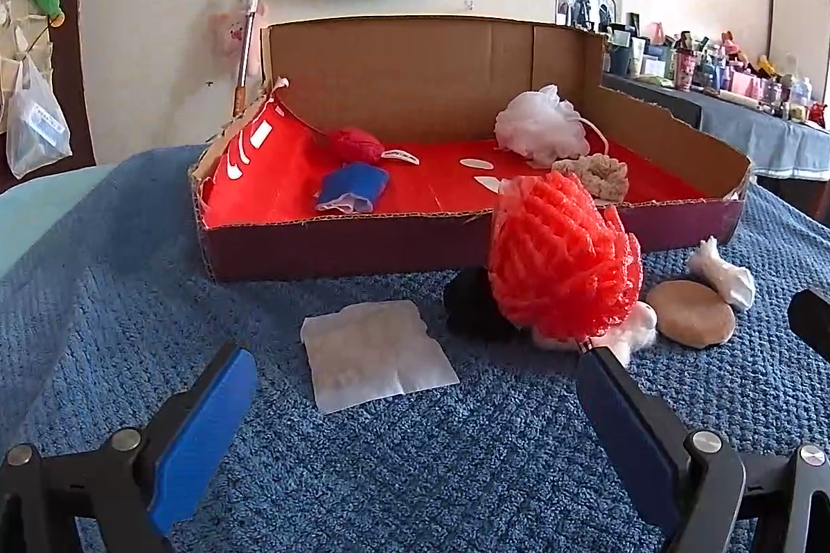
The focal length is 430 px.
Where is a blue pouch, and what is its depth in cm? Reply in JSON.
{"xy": [351, 189], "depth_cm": 28.9}
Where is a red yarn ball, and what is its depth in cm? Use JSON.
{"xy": [355, 144], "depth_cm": 36.7}
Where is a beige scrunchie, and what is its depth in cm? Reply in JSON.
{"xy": [601, 176], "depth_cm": 32.6}
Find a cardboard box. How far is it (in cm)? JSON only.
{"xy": [347, 247], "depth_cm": 21.0}
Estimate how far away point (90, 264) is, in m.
0.218
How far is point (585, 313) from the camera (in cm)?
14.2
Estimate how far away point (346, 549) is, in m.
0.097
